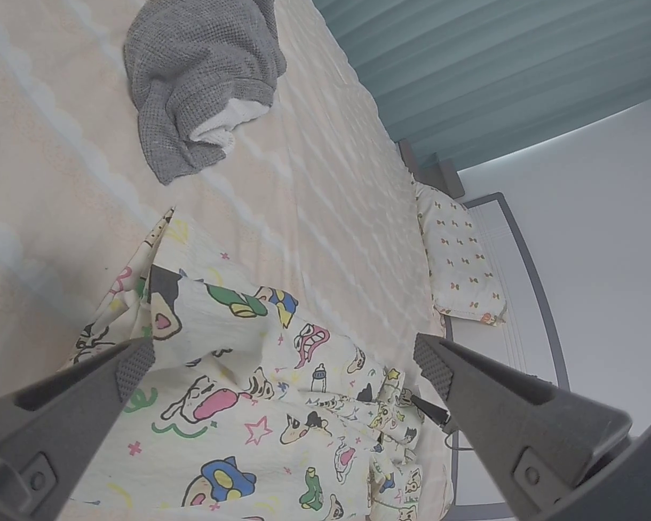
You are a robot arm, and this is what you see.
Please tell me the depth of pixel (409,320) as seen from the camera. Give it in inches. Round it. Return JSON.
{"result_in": 26}
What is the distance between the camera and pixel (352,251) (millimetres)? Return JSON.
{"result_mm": 448}
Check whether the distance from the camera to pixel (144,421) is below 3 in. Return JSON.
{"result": false}
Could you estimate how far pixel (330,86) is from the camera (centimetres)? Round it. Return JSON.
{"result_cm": 61}
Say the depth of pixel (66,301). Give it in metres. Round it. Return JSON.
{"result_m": 0.11}
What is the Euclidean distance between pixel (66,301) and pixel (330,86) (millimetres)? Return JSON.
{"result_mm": 697}
